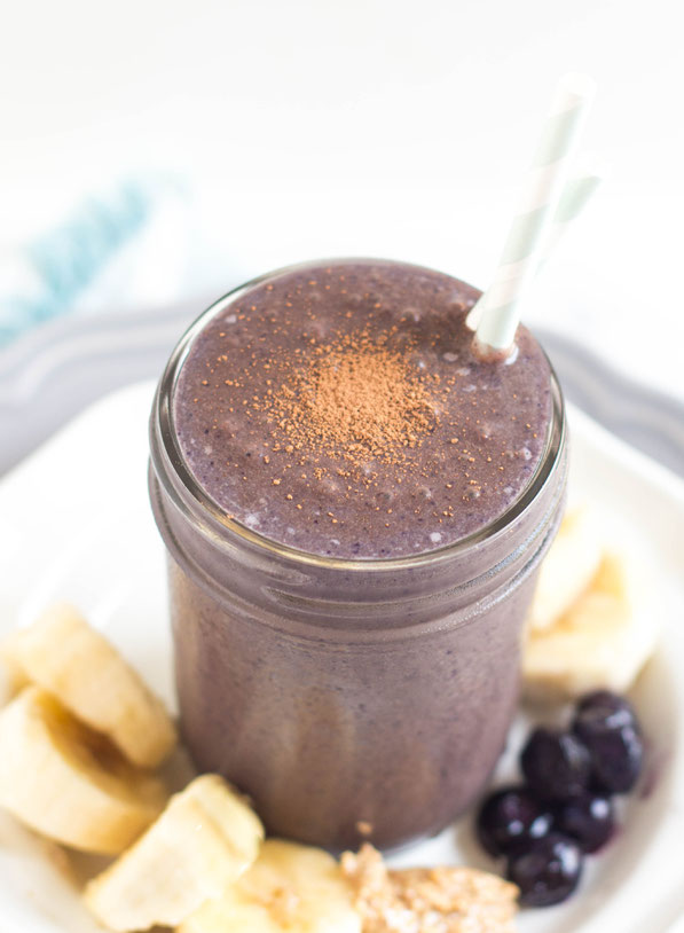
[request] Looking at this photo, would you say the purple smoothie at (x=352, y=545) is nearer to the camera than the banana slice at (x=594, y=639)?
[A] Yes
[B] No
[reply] A
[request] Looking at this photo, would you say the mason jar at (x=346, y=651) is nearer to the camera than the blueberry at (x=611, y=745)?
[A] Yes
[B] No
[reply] A
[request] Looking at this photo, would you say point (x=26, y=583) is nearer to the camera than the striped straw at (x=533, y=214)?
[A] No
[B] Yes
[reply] A
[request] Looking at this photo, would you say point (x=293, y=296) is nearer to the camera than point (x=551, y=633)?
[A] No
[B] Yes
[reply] B
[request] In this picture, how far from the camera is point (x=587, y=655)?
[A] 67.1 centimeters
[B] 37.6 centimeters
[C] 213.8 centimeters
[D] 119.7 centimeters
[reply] B
